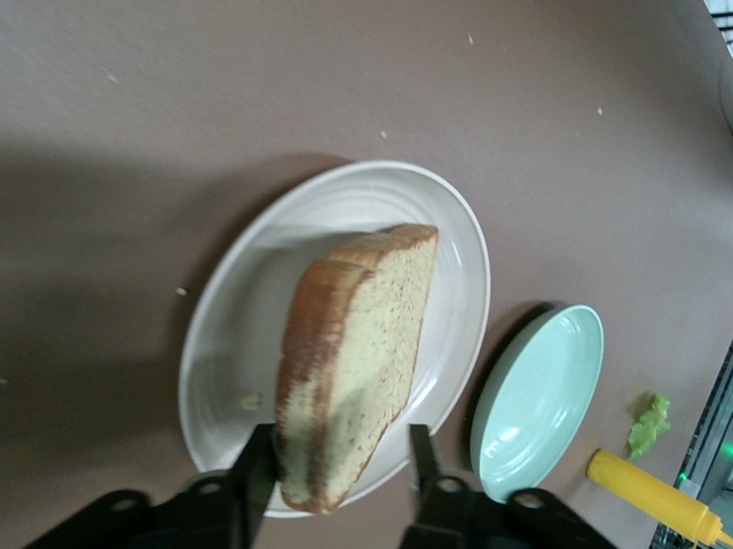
Which of these is closer to the viewer: the surface at (431,159) or the surface at (211,408)?
Answer: surface at (211,408)
Which of these is closer to the viewer: the surface at (76,284) or the mint plate at pixel (538,400)?
Answer: surface at (76,284)
Which of these is closer to the viewer: the surface at (416,52) or the surface at (520,22)?
Answer: surface at (416,52)
Which of these is closer to the viewer: the surface at (306,371) or the surface at (227,526)?
Answer: surface at (227,526)
Report the point-to-point distance between the surface at (227,526) and the mint plate at pixel (538,400). Use inches. Digits only.
Answer: 16.2
How far apart are the surface at (416,52) and the surface at (211,408) in real space, point to point? Use inches. Digits only.
Answer: 8.3
